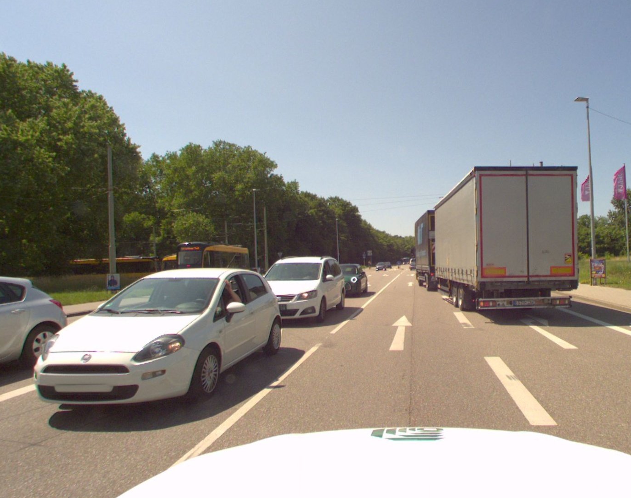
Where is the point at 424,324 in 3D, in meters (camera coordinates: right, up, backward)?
(2.66, -1.79, -10.28)

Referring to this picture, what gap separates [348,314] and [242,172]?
6845 centimetres

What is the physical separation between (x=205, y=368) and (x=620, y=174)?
56.9 m

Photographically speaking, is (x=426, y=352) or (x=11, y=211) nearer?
(x=426, y=352)

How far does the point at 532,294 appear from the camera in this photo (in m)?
10.9

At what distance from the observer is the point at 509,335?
8.38 meters

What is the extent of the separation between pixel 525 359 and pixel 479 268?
3.69 meters

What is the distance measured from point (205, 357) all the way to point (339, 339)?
390 cm

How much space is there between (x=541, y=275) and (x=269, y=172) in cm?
7036

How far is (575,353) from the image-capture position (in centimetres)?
655

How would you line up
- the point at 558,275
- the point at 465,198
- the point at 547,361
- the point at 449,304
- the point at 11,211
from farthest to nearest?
1. the point at 11,211
2. the point at 449,304
3. the point at 465,198
4. the point at 558,275
5. the point at 547,361

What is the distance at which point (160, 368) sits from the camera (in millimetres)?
4793

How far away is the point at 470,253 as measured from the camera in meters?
10.6

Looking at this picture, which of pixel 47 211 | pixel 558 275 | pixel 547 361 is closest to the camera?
pixel 547 361

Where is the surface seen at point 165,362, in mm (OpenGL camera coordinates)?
(-1447, -1136, -4856)

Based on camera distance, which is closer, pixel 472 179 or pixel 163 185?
pixel 472 179

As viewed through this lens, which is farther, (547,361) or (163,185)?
(163,185)

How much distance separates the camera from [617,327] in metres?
8.55

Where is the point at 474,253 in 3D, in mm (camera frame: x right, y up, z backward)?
(3908, -101, -10247)

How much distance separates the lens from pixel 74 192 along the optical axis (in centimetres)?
3834

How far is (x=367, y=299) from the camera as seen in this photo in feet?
58.5

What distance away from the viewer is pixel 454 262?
42.5ft

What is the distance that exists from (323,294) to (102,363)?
7295mm
